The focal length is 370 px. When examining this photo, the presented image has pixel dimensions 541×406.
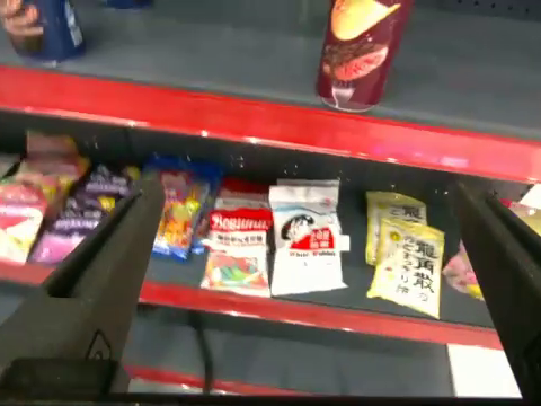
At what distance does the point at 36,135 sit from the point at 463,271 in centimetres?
95.8

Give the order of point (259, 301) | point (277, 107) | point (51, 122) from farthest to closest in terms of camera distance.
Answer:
point (51, 122) > point (259, 301) > point (277, 107)

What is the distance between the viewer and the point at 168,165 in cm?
82.9

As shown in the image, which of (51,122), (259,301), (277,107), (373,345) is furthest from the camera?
(373,345)

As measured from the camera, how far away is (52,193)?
2.506 ft

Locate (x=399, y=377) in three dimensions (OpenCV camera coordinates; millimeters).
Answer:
(345, 466, 978)

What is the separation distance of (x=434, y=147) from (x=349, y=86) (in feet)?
0.350

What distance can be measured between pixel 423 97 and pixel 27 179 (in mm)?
788

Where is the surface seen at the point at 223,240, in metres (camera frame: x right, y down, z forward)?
(-0.090, 0.075, 0.720)

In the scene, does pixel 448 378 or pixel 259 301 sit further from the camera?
pixel 448 378

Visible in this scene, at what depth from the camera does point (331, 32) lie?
0.313m

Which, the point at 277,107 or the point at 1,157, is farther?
the point at 1,157

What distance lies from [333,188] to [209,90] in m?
0.462

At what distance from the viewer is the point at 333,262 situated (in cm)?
70.6

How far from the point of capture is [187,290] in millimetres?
688

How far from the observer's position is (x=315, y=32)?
466mm

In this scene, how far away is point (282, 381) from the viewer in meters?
0.963

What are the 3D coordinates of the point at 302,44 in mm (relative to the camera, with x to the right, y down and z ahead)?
(39, -189, 442)

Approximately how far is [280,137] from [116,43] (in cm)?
22.1

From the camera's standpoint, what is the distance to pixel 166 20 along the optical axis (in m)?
0.466

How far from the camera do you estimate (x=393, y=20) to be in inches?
11.25

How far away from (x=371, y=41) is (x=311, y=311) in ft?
1.680
